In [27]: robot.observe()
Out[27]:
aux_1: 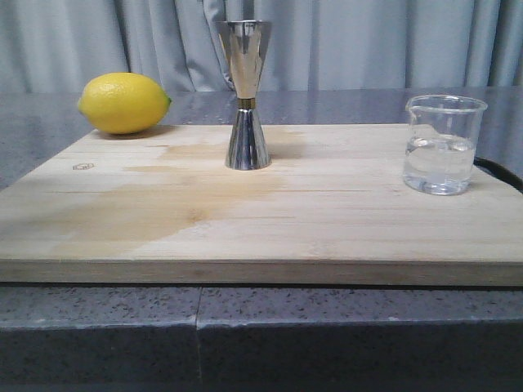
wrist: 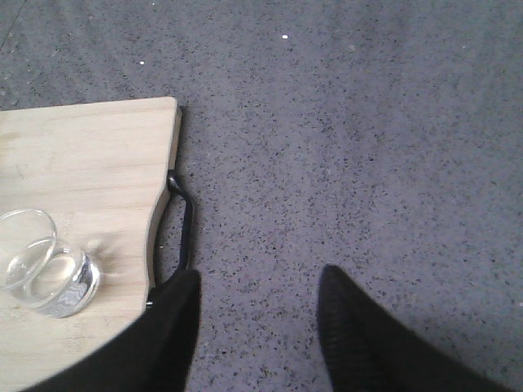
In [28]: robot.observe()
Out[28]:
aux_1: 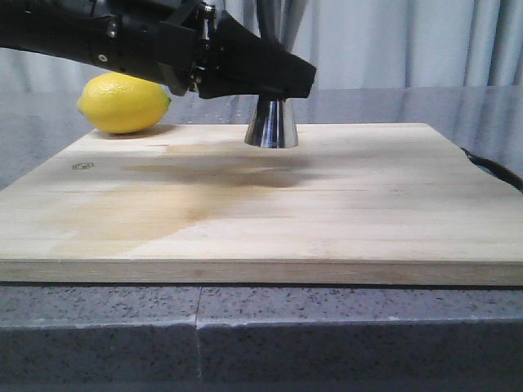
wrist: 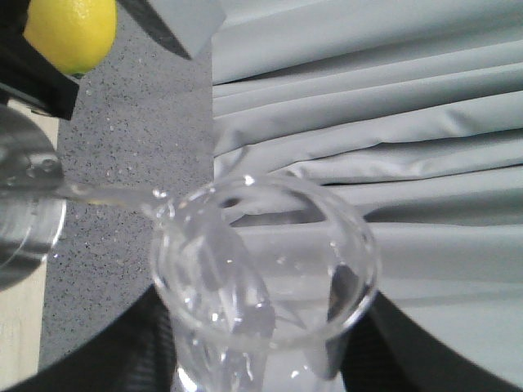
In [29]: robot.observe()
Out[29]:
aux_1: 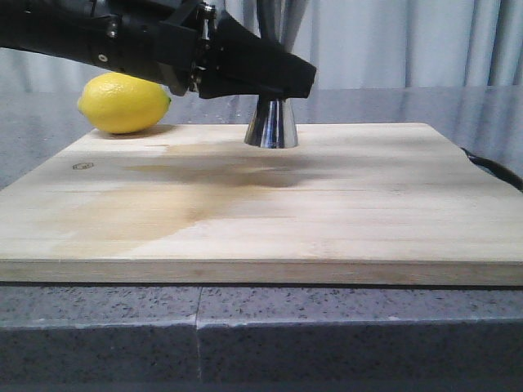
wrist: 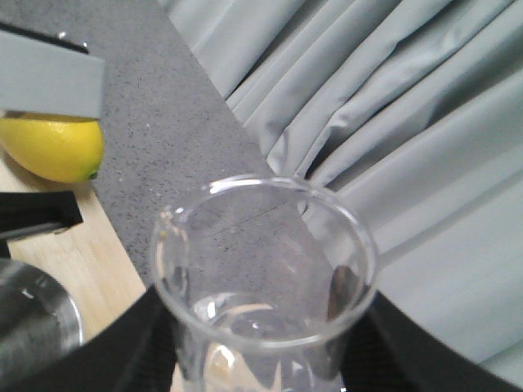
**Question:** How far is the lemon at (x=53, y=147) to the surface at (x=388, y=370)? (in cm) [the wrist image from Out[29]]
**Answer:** Best guess: 27.4 cm.

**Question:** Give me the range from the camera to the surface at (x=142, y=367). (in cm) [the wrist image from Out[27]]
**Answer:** Around 6.8 cm.

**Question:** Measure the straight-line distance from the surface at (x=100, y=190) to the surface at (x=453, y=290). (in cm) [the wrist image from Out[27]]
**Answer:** I get 25.9 cm.

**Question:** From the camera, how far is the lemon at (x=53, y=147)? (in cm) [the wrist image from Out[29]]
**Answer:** Around 28.1 cm.

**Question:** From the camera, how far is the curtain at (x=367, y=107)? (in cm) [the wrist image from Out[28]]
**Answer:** Estimated at 56.0 cm.

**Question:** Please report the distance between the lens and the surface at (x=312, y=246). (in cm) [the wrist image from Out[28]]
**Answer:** About 11.2 cm from the camera.

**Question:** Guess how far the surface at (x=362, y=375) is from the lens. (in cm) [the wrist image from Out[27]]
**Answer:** Looks like 7.9 cm.

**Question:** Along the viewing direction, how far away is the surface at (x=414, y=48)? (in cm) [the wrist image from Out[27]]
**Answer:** It's about 39.1 cm away.

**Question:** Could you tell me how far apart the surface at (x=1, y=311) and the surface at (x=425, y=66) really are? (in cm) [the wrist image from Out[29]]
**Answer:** I get 48.2 cm.

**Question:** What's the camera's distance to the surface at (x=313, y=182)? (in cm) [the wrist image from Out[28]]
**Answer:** Its depth is about 55.9 cm.

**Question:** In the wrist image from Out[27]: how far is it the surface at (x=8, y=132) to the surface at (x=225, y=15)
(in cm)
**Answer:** ~25.4 cm

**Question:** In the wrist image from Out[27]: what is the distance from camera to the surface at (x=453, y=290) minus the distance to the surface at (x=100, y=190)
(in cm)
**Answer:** Just about -5.1 cm.

